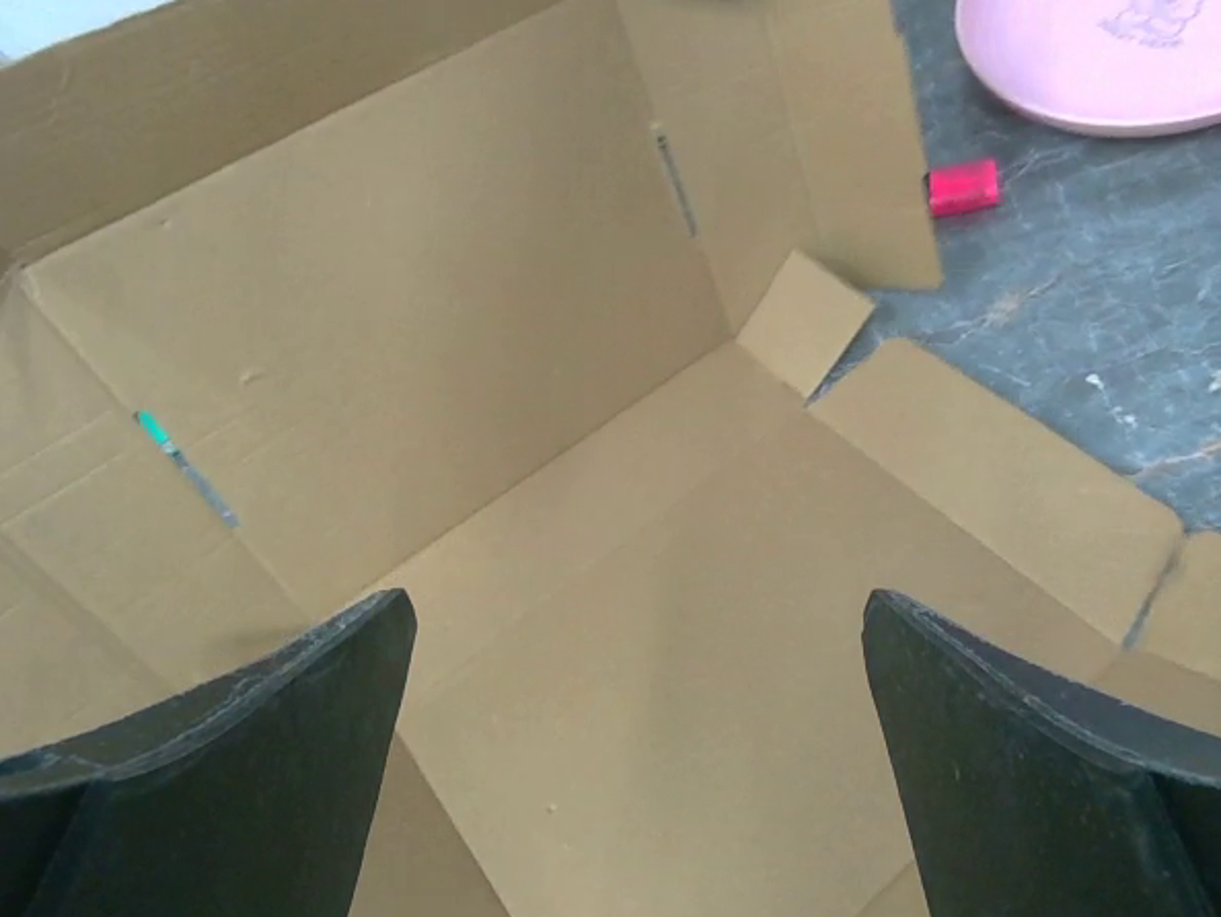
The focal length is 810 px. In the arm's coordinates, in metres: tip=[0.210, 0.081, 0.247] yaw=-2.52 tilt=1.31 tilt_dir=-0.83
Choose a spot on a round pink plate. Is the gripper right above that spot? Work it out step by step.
Round pink plate: pixel (1086, 66)
Going straight down, the gripper lands at: (848, 740)
Offset right in the picture ≈ 0.157 m
Offset up in the picture ≈ 0.328 m
Picture right, in the arm's axes = (cos(yaw), sin(yaw)) = (cos(-2.52), sin(-2.52)) = (-0.813, -0.582)
Picture up, in the arm's axes = (-sin(yaw), cos(yaw)) = (0.582, -0.813)
Move = offset right × picture right + offset up × picture up = 0.157 × (-0.813, -0.582) + 0.328 × (0.582, -0.813) = (0.063, -0.358) m
Target = tip + move = (0.210, 0.081) + (0.063, -0.358) = (0.273, -0.277) m
Length of the move = √(0.063² + (-0.358)²) = 0.364 m
Lined up (within 0.02 m)? 0.364 ≥ 0.02, so no
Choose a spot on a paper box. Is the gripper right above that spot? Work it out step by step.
Paper box: pixel (459, 278)
Going straight down, the gripper lands at: (848, 740)
Offset right in the picture ≈ -0.126 m
Offset up in the picture ≈ 0.187 m
Picture right, in the arm's axes = (cos(yaw), sin(yaw)) = (cos(-2.52), sin(-2.52)) = (-0.813, -0.582)
Picture up, in the arm's axes = (-sin(yaw), cos(yaw)) = (0.582, -0.813)
Move = offset right × picture right + offset up × picture up = -0.126 × (-0.813, -0.582) + 0.187 × (0.582, -0.813) = (0.211, -0.079) m
Target = tip + move = (0.210, 0.081) + (0.211, -0.079) = (0.421, 0.002) m
Length of the move = √(0.211² + (-0.079)²) = 0.225 m
Lined up (within 0.02 m)? 0.225 ≥ 0.02, so no
